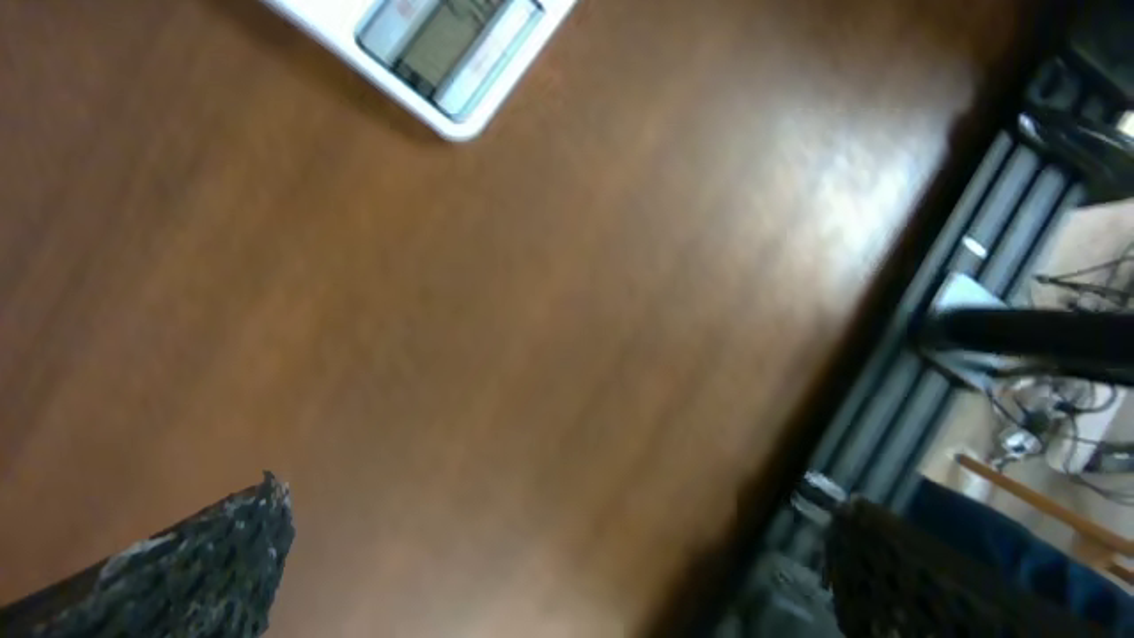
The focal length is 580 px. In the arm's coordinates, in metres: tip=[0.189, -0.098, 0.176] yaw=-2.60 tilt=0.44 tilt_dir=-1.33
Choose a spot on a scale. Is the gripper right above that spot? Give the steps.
Scale: at (443, 52)
Spot straight below the gripper: (510, 373)
Gap right in the picture: about -0.032 m
Gap up in the picture: about 0.145 m
Picture right, in the arm's axes = (cos(yaw), sin(yaw)) = (cos(-2.60), sin(-2.60)) = (-0.857, -0.516)
Picture up, in the arm's axes = (-sin(yaw), cos(yaw)) = (0.516, -0.857)
Move = gap right * picture right + gap up * picture up = -0.032 * (-0.857, -0.516) + 0.145 * (0.516, -0.857) = (0.102, -0.108) m
Goal = tip + move = (0.189, -0.098) + (0.102, -0.108) = (0.291, -0.206) m
Length of the move = sqrt(0.102^2 + (-0.108)^2) = 0.149 m
Lined up (within 0.02 m)? 0.149 >= 0.02, so no
